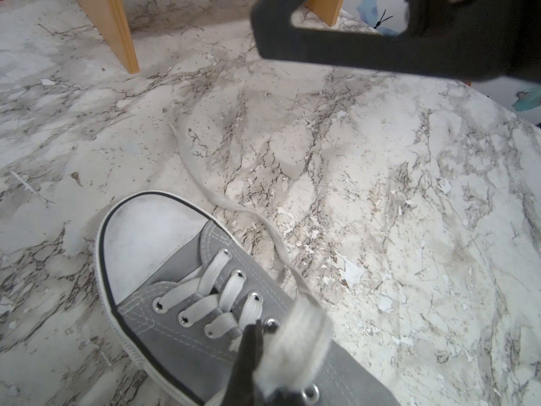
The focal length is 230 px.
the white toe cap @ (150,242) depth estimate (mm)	135
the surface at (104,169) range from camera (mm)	193
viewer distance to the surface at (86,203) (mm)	175
